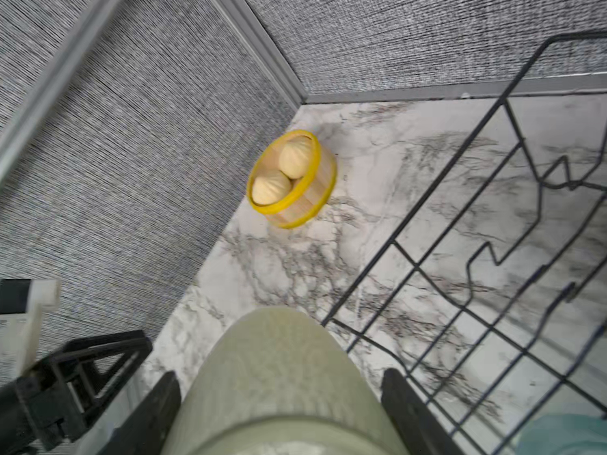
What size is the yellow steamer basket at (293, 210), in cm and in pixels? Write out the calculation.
Actual span ≈ 14.5 cm
Edge pixels: (263, 214), (321, 146)
Span in pixels = sqrt((321 - 263)^2 + (214 - 146)^2) = 89 px
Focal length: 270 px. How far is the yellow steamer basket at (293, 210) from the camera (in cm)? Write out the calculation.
Depth = focal length * actual span / span in pixels = 270 * 14.5 / 89 = 44.0 cm
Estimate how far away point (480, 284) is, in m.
0.277
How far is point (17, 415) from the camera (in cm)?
24.0
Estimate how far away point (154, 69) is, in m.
0.538
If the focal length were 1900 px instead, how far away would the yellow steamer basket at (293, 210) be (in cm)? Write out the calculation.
Depth = focal length * actual span / span in pixels = 1900 * 14.5 / 89 = 309.6 cm
